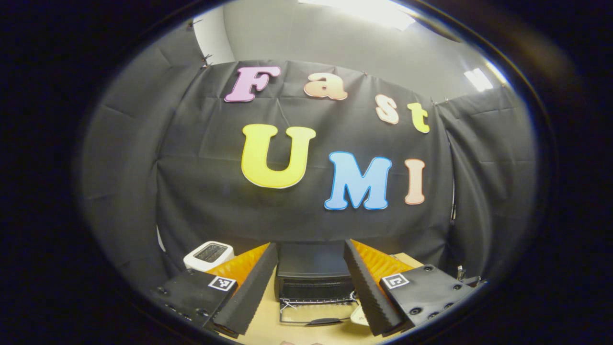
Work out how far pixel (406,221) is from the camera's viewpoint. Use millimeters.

746 millimeters

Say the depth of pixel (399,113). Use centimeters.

80.8 centimeters

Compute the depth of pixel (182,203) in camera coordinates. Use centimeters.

58.8 centimeters

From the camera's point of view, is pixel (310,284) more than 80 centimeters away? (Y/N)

N

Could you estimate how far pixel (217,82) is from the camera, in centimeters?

66.6 centimeters

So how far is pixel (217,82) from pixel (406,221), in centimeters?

151.8 centimeters

